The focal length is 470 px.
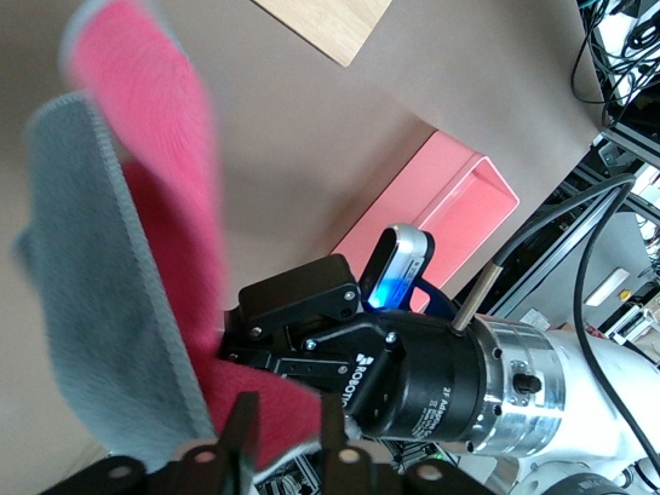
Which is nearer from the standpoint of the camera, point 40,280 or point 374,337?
point 40,280

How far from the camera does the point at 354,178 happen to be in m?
0.746

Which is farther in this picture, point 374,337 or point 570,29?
point 570,29

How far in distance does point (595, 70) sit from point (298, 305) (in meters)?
1.015

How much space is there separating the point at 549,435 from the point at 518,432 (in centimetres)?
2.3

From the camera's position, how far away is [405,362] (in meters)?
0.271

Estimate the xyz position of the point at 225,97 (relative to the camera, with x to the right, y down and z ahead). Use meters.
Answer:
(-0.116, -0.167, 0.517)

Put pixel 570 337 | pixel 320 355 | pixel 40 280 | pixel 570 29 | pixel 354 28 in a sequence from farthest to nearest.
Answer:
pixel 570 29, pixel 354 28, pixel 570 337, pixel 320 355, pixel 40 280

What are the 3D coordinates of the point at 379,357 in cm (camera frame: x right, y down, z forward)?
(2.9, 6.4, 27.4)

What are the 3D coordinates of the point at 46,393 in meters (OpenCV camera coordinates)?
(-0.407, 0.211, 0.661)

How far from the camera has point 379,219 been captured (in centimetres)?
81.4

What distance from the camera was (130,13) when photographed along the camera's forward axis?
22.4cm

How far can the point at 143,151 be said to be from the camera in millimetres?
210

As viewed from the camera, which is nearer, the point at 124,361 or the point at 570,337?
the point at 124,361

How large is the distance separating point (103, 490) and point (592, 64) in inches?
44.22

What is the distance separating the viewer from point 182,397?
17.9cm

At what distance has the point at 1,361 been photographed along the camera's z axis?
0.576 meters

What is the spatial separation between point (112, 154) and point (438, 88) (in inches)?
24.11

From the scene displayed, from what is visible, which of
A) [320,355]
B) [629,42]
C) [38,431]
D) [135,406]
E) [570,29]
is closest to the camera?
[135,406]

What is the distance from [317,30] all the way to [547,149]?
0.774m

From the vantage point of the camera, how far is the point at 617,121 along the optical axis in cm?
122.3

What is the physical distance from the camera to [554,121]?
1021mm

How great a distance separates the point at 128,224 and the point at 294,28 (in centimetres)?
38.2
